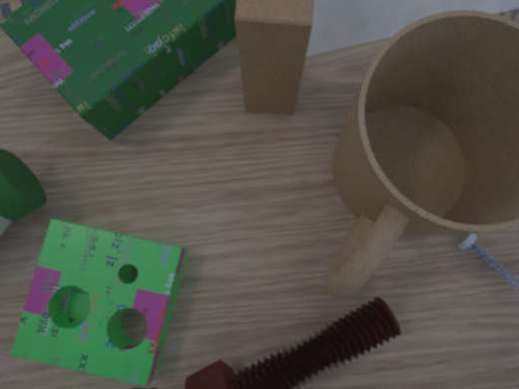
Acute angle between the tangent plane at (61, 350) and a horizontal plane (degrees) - 0 deg
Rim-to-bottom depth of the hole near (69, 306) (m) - 0.012 metres
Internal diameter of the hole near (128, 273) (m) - 0.009 metres
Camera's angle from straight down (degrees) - 10 deg
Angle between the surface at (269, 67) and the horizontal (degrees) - 90 deg
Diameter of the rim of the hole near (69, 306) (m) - 0.019 metres
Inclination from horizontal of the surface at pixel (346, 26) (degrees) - 39 deg
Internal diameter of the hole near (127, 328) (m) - 0.018 metres
